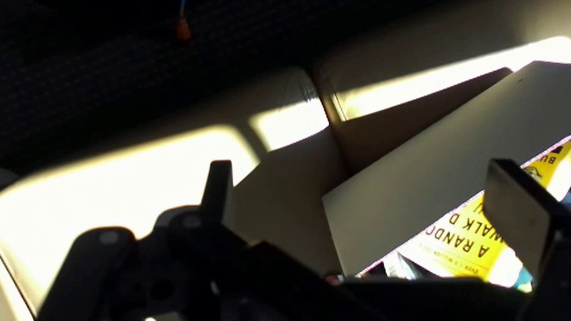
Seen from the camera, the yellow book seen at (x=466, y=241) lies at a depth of 55.9 cm.
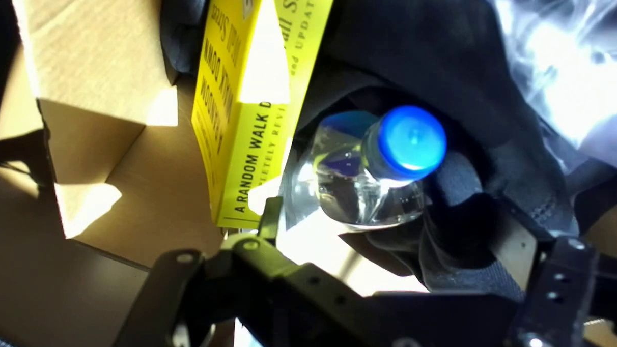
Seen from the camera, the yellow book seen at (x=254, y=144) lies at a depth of 18.5 cm.
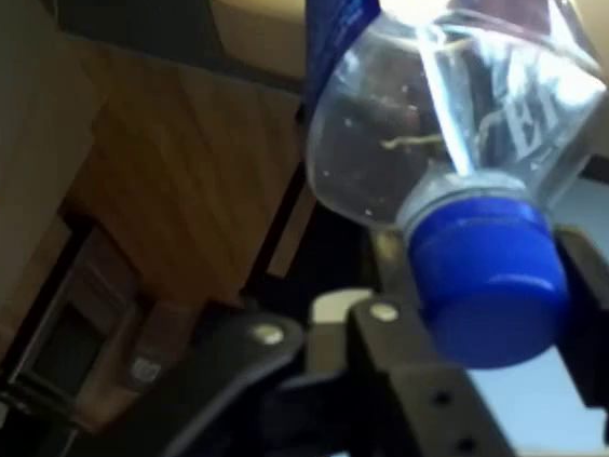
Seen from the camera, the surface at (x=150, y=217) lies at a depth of 361.1 cm.
